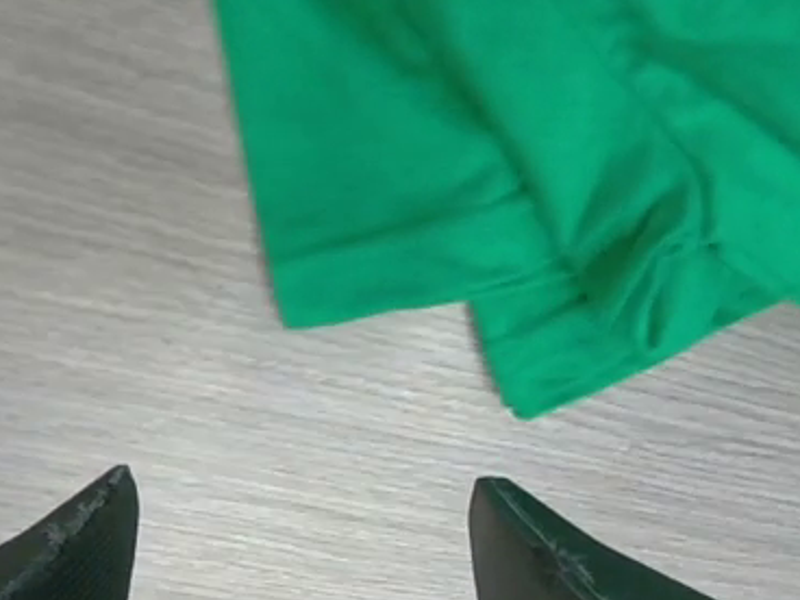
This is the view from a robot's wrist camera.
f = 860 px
Input: If we only count the gripper's forward direction, how far is the green cloth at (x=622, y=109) from the fingertips, in cm? Answer in JSON.
Output: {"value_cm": 9.9}
Input: how much do we shift the wrist sideways to center the fingers on the green cloth
Use cm. Answer in JSON. Use signs: + is right.
Output: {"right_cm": 7.4}
